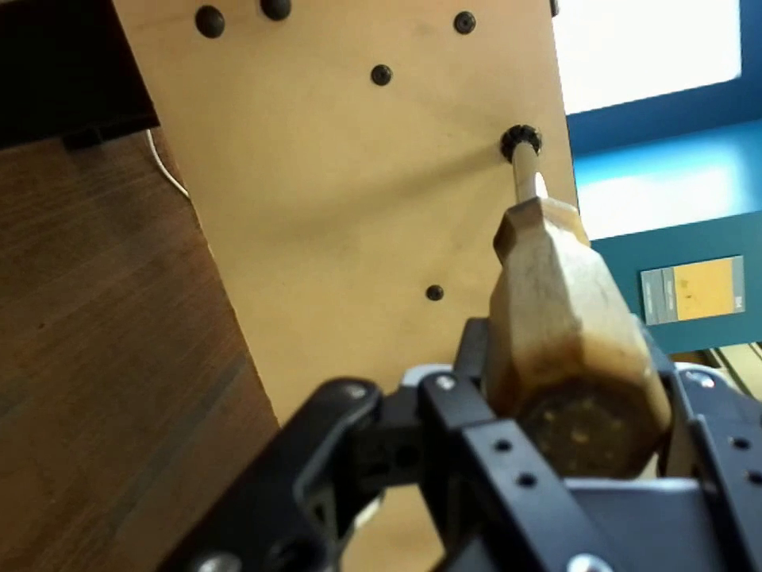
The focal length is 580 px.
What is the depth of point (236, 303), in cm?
50.4
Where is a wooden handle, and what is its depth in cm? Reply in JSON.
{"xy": [572, 378], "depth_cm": 11.0}
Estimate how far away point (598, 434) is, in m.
0.11
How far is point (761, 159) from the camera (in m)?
2.54
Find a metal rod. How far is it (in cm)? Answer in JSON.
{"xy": [533, 183], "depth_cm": 28.9}
